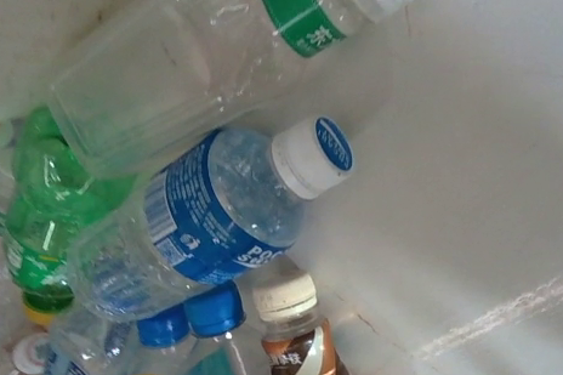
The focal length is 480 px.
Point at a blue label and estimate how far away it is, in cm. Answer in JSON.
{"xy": [192, 229], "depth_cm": 20.1}
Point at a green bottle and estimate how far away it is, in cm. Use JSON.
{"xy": [60, 199], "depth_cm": 25.1}
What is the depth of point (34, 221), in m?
0.262
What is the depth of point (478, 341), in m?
0.232
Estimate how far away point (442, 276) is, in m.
0.228
